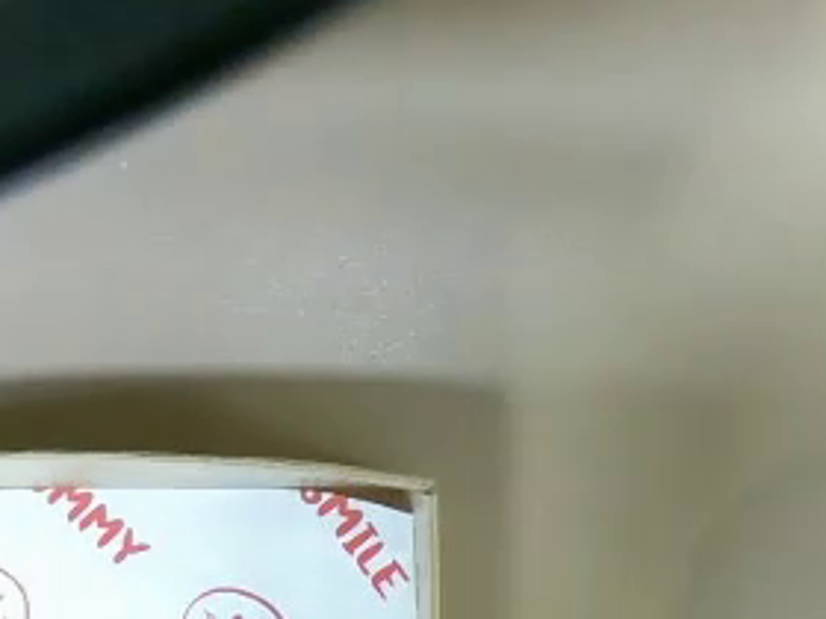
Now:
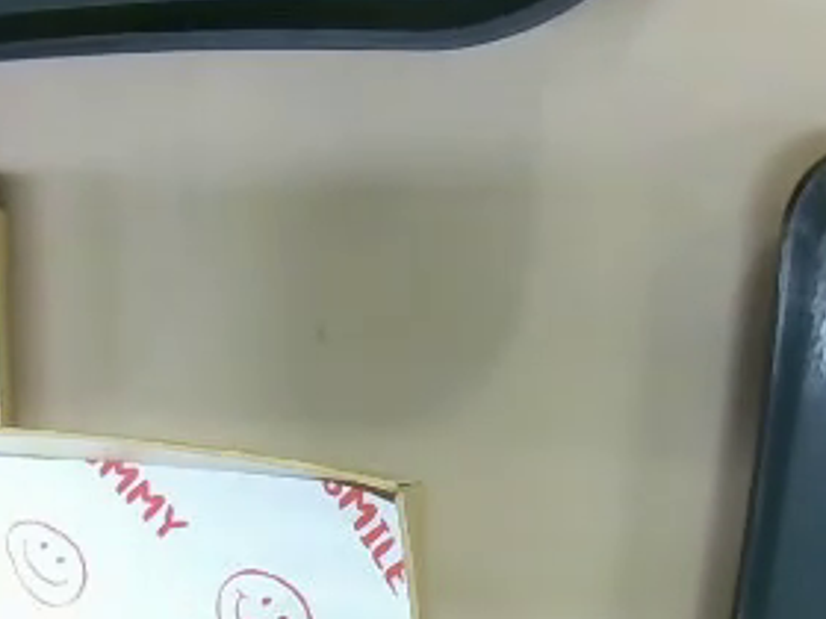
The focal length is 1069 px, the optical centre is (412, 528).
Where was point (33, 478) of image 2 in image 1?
moved
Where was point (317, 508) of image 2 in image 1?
moved
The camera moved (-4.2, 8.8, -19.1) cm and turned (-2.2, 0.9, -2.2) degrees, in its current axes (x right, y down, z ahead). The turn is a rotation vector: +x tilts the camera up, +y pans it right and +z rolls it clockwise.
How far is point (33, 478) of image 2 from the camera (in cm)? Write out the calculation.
In image 1: it moved, so can't triangulate
Estimated depth ≈ 15.2 cm
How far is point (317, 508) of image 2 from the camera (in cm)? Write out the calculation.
In image 1: it moved, so can't triangulate
Estimated depth ≈ 14.4 cm
